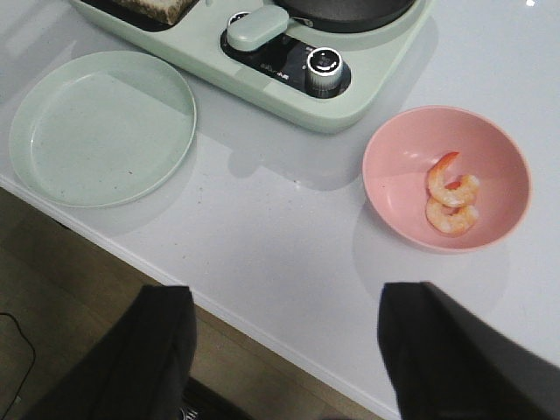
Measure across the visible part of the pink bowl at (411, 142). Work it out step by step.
True size ≈ 13.0 cm
Opposite edges: (389, 121), (503, 235)
Size in pixels = sqrt((503 - 389)^2 + (235 - 121)^2) = 161 px
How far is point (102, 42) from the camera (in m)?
0.506
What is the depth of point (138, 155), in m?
0.433
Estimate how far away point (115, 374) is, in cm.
7.9
